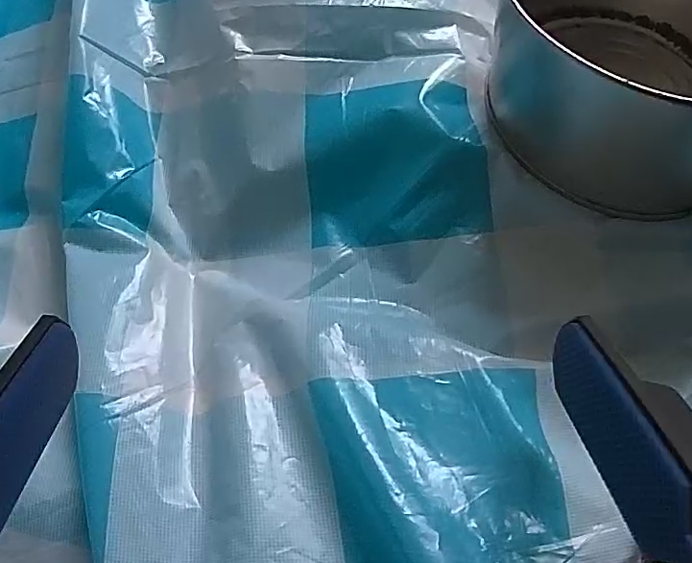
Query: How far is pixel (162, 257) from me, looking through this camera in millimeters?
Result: 171
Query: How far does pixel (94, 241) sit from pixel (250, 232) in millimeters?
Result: 49
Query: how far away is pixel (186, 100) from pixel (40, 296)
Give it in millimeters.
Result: 84
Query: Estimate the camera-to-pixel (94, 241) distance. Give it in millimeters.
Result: 168
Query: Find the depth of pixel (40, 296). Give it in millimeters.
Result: 174
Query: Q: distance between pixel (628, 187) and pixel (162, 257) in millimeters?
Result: 139
